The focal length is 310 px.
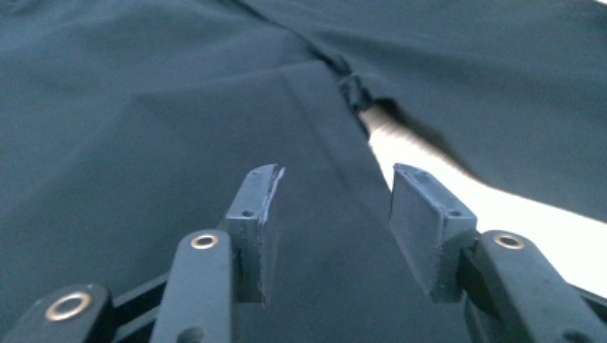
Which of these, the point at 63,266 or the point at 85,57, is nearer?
the point at 63,266

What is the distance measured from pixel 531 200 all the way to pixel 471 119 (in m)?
0.067

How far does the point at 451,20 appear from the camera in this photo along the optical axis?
27.5cm

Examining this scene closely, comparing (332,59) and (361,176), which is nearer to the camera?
(361,176)

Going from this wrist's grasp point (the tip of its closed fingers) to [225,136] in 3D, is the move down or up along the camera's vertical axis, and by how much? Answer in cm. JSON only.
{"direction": "up", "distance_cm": 3.0}

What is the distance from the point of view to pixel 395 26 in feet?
0.868

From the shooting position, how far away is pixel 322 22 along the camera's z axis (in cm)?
26.1

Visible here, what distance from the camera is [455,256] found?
0.074 meters

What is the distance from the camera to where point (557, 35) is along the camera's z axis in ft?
0.883

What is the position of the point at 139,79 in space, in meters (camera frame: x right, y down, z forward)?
(-0.118, -0.066, 0.221)

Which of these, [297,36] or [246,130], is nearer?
[246,130]

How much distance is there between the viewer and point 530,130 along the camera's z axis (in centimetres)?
21.6

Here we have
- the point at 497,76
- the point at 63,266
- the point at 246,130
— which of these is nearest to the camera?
the point at 63,266

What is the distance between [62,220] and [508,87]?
0.309 meters

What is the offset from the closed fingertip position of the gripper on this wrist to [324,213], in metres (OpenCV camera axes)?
(0.002, 0.016, 0.061)

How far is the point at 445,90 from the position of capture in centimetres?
23.2

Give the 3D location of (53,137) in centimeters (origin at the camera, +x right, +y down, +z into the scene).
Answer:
(-15.7, -2.1, 19.4)

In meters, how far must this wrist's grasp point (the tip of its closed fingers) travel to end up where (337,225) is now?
0.063

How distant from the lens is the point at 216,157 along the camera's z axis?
0.617 feet

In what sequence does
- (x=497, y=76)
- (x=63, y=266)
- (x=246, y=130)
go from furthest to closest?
(x=497, y=76)
(x=246, y=130)
(x=63, y=266)

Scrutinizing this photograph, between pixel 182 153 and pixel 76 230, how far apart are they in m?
0.068

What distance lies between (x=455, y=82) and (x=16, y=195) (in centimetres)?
29.6

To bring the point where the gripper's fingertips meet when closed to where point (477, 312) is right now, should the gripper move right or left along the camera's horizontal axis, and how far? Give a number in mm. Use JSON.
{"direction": "right", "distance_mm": 27}

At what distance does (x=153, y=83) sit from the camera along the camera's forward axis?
0.721ft

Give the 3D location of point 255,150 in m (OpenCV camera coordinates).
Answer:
(-0.030, -0.013, 0.192)

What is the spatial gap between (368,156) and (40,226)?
18.7 centimetres

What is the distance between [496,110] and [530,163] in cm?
4.6
